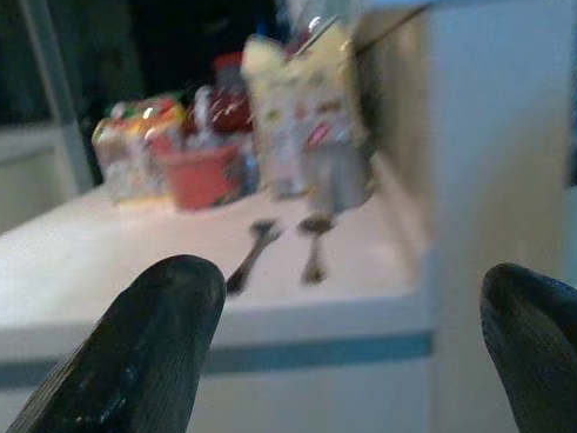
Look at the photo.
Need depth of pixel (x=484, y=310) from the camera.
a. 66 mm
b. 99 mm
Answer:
b.
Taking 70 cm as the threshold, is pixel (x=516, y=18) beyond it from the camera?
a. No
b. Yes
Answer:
a.
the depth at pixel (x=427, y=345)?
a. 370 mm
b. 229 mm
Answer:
a.
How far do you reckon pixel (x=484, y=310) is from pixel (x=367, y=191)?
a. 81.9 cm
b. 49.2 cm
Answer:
b.
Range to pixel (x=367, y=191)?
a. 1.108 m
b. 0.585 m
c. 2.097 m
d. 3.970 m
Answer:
b.
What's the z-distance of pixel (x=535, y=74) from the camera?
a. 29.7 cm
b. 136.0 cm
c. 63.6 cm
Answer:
a.
